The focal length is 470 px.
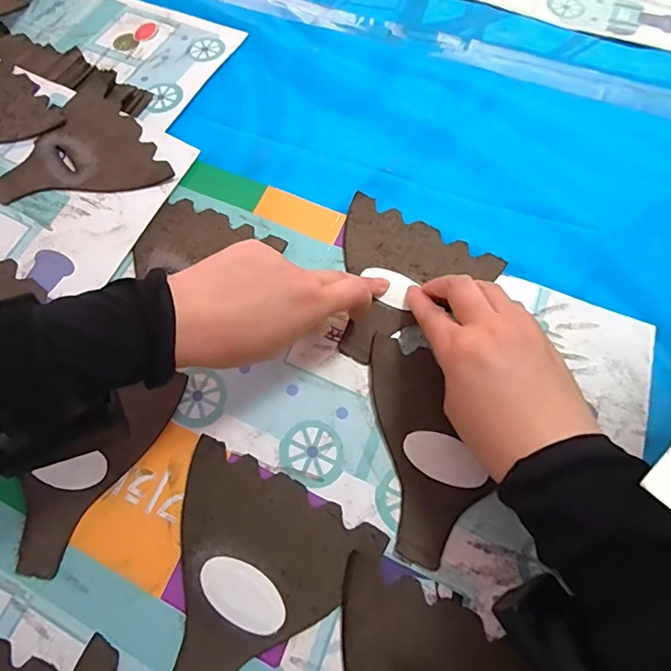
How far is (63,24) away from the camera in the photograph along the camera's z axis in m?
0.43

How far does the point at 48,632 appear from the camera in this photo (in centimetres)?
25.6

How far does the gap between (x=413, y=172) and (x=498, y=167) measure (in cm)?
7.2

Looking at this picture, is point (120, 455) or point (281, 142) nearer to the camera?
point (120, 455)

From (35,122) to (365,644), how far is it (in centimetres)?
43.7

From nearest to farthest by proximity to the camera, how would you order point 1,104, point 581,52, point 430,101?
point 1,104 → point 430,101 → point 581,52

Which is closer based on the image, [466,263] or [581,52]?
[466,263]

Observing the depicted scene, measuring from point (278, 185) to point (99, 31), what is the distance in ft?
0.91

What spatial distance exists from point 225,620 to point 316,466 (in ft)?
0.31

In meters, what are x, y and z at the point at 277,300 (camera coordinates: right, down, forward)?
(-0.035, -0.021, 0.264)

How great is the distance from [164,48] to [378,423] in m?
0.42

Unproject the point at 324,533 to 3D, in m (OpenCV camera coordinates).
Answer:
(-0.009, 0.114, 0.290)

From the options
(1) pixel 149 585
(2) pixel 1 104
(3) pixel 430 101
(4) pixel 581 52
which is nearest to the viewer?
(1) pixel 149 585

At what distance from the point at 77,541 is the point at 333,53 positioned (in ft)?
1.54

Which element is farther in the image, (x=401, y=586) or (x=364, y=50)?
(x=364, y=50)

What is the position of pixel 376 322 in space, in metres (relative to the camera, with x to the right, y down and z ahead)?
(0.027, -0.011, 0.343)

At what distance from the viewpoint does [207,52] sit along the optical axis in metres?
0.43

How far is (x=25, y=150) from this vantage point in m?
0.34

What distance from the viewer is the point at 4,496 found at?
0.28m

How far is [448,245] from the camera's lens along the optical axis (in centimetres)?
37.1

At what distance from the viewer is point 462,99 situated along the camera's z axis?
43.6cm

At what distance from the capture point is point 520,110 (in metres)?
0.43

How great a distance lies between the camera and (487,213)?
15.40 inches
